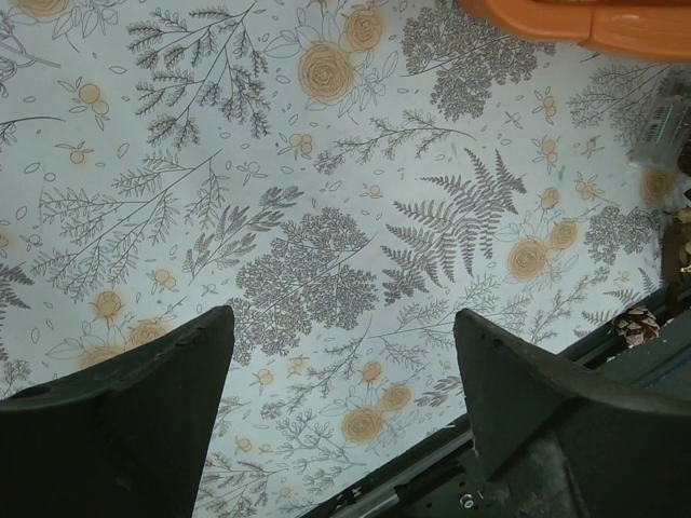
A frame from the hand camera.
Point (145,266) lies at roughly 31 centimeters from the camera.
The estimated distance from point (249,259) to point (248,189) is 5 centimeters.
From the camera's viewpoint, the closer of point (248,189) and point (234,407) is point (248,189).
Of point (477,411) and point (568,481), the shallower in depth is point (568,481).
